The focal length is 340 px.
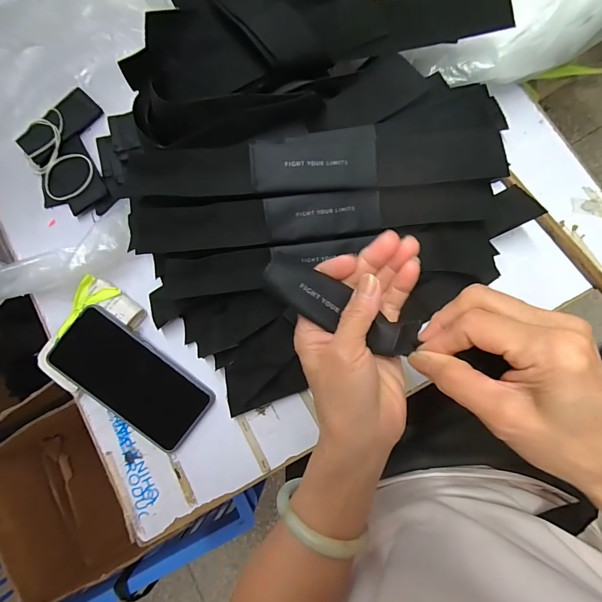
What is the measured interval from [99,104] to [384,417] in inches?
19.17

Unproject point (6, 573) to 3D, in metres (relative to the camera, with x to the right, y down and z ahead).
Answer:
(-0.595, 0.550, 0.683)

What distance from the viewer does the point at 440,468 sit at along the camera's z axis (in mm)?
367

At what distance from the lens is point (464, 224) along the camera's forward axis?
0.330 meters

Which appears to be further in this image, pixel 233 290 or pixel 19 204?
pixel 19 204

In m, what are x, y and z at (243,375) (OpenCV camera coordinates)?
(-0.059, 0.076, 0.346)

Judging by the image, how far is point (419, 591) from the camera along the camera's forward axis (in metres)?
0.212

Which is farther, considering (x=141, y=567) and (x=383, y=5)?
(x=141, y=567)

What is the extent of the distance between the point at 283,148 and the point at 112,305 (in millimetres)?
248

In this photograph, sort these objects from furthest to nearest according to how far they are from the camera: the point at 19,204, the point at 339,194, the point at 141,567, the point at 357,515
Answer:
the point at 141,567 → the point at 19,204 → the point at 339,194 → the point at 357,515

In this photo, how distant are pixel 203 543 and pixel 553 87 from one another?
5.061 feet

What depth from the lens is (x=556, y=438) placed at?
158 mm

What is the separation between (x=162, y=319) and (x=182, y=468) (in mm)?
161

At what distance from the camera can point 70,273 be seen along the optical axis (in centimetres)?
35.3

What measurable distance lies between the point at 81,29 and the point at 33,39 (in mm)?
55

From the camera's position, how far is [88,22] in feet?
1.262

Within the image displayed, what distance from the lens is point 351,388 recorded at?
19.9 cm

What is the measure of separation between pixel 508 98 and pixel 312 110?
236 mm

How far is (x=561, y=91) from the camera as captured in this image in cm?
110.6

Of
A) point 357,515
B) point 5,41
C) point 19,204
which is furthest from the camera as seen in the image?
point 19,204

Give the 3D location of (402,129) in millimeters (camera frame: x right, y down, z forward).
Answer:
(88, -148, 292)

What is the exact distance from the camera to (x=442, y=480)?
0.346 m

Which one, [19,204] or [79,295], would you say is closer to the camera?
[79,295]
